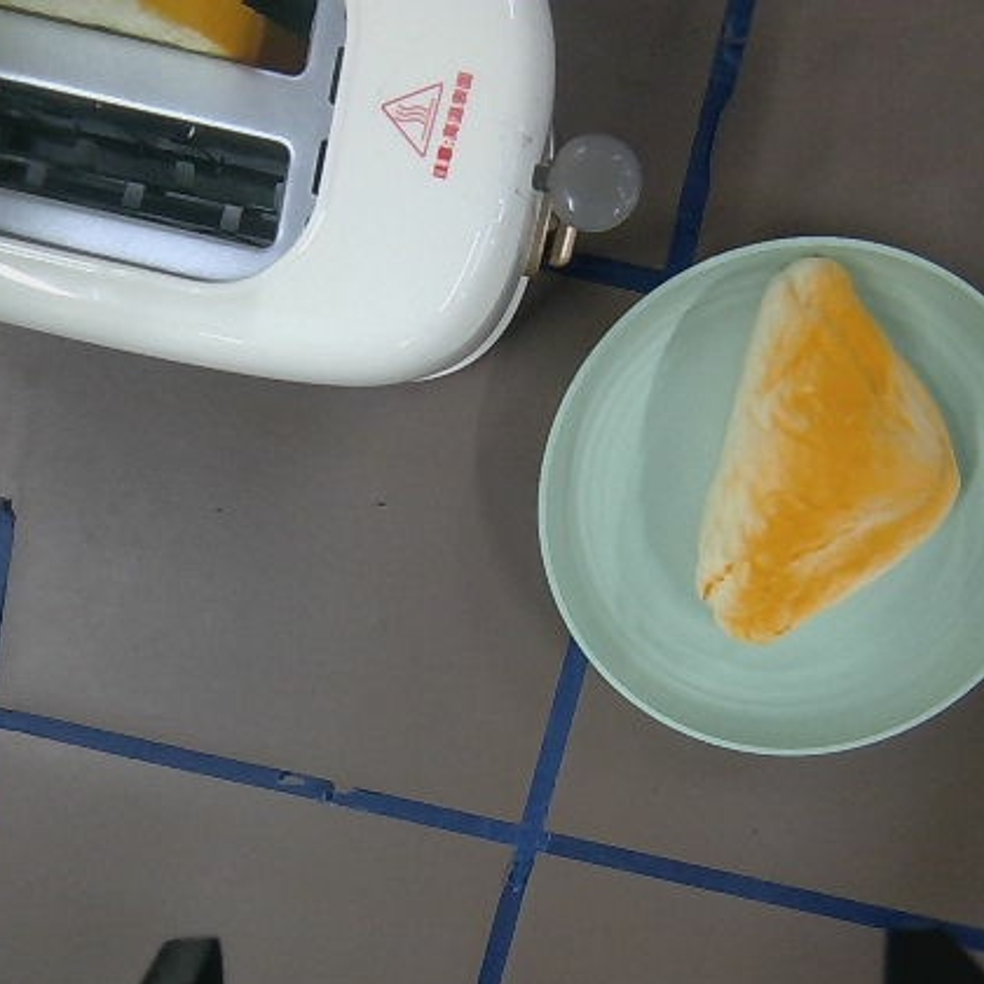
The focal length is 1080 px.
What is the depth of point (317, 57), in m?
0.265
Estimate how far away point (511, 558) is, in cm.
44.4
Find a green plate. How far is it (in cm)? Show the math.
Location: (912, 643)
Opposite edges: (803, 240), (803, 753)
Span in the image = 753 - 240 = 513 px
True span: about 19.9 cm
Distance from the camera = focal length * true span / span in the image = 1080 * 19.9 / 513 = 41.9 cm
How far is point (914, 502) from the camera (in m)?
0.392
